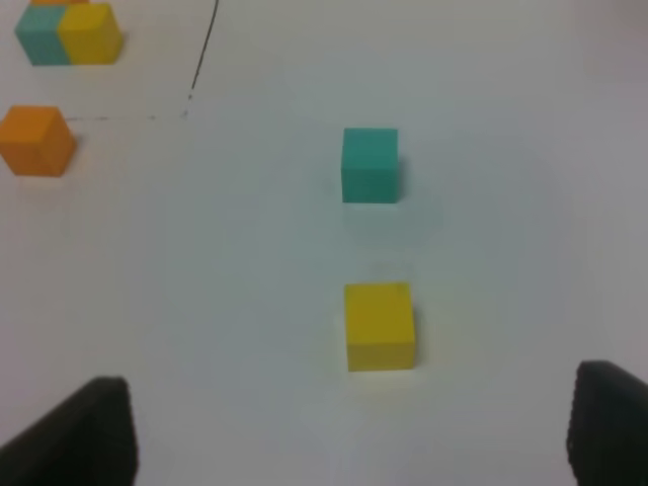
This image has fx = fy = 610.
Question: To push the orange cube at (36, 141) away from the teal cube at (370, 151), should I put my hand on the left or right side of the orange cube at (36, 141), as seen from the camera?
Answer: Right.

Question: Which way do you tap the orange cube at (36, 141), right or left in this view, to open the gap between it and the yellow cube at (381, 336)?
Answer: Left.

